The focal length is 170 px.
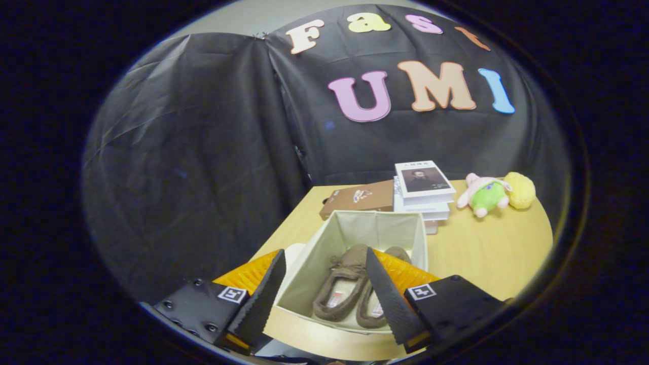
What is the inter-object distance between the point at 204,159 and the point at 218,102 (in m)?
0.283

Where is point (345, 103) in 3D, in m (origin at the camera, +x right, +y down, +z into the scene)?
(0.090, -0.536, 0.796)

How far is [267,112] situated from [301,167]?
0.436 m

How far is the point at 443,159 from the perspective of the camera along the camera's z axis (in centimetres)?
73.7

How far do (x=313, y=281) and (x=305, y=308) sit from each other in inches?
2.78

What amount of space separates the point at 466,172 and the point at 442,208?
582 mm

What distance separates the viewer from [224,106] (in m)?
0.495

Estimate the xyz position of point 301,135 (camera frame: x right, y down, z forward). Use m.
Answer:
(-0.165, -0.369, 0.944)

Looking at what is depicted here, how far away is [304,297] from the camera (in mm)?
234

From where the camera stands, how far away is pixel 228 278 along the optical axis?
76 millimetres

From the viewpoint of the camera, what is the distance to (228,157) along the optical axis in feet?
1.776

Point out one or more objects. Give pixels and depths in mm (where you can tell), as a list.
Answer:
- table (487,253)
- flat brown package (355,198): 598 mm
- box (355,228): 375 mm
- plush toy (489,195)

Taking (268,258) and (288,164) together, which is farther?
(288,164)

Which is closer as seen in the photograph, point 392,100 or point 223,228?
point 223,228

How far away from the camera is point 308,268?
0.259m

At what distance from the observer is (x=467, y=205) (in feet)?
1.432

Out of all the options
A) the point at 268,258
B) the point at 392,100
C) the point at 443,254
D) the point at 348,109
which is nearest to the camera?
the point at 268,258

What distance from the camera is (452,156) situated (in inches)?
27.78
